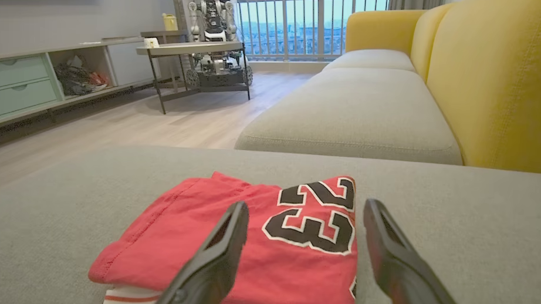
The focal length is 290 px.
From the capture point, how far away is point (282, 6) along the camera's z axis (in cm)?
388.6

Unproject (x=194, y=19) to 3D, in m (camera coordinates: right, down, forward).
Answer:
(-0.704, -1.242, 2.956)

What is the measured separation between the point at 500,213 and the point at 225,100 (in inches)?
98.51

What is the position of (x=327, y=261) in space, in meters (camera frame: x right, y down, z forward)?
(0.045, 0.088, 0.221)

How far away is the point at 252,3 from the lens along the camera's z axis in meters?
4.023

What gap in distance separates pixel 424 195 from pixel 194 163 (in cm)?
36.0

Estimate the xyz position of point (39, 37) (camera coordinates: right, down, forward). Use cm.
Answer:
(-167.3, -82.6, 232.3)

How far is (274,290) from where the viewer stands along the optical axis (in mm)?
207

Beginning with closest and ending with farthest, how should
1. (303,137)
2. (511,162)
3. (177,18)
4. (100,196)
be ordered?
1. (100,196)
2. (511,162)
3. (303,137)
4. (177,18)

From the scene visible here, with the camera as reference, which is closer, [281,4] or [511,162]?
[511,162]

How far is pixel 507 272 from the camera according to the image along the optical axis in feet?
0.724

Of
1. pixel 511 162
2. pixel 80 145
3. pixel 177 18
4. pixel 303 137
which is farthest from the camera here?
pixel 177 18

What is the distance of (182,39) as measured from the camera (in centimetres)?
320.7

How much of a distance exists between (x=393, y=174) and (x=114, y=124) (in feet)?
7.025

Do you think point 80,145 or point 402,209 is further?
point 80,145

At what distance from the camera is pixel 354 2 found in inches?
140.23

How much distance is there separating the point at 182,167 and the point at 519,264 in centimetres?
45.3

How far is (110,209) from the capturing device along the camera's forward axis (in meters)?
0.378

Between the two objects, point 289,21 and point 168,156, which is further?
point 289,21

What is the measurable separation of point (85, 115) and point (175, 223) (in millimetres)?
2526

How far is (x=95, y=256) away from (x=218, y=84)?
9.324 feet

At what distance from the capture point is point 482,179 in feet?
1.240

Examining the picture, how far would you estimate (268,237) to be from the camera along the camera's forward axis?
24.0cm
